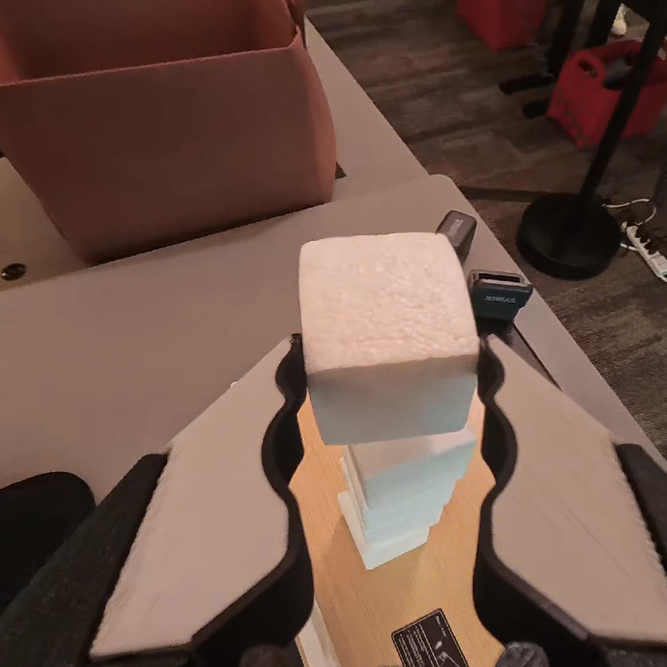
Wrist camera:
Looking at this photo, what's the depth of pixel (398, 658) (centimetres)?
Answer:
Somewhere near 30.7 centimetres.
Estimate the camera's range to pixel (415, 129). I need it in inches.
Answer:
Maybe 91.0 inches.
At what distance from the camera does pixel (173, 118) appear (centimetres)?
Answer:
Roughly 69.2 centimetres from the viewpoint.
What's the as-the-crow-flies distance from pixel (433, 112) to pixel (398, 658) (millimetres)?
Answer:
Roughly 2448 millimetres.
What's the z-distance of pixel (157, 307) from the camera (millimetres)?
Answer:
Depth: 733 millimetres.
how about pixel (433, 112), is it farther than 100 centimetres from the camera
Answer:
Yes.
